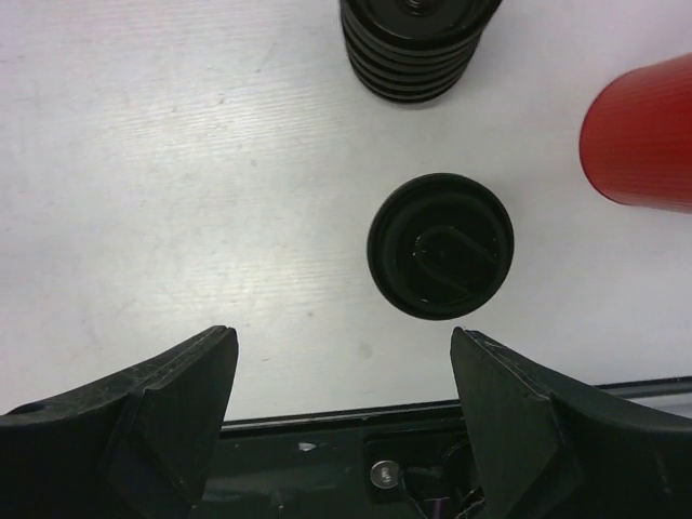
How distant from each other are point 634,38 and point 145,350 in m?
0.464

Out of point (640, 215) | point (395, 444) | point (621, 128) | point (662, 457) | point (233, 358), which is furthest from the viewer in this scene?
point (395, 444)

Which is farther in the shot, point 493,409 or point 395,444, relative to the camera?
point 395,444

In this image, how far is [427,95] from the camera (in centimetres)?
29.6

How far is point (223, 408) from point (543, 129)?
314mm

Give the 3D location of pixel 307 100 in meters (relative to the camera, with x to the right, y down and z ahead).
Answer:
(-0.028, -0.121, 0.324)

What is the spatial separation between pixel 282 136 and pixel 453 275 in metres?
0.173

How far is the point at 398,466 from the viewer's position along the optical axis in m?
0.400

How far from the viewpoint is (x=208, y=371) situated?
11.6cm

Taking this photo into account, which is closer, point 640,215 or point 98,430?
point 98,430

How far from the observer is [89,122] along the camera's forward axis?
12.84 inches

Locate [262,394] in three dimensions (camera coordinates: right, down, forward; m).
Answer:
(-0.073, 0.121, 0.379)

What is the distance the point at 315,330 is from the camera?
366mm

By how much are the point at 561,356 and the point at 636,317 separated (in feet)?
0.234

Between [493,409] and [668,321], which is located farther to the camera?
[668,321]

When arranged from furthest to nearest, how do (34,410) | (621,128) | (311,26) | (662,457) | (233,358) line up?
(311,26)
(621,128)
(233,358)
(34,410)
(662,457)

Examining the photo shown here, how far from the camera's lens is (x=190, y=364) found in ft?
0.337

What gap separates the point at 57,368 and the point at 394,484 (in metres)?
0.324

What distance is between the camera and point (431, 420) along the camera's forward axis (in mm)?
385

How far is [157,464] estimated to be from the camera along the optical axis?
8.6 centimetres

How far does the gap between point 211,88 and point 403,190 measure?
179mm

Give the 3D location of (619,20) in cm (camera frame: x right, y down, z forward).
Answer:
(20.4, -17.7, 31.3)

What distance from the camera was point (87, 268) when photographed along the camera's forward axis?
0.352 metres
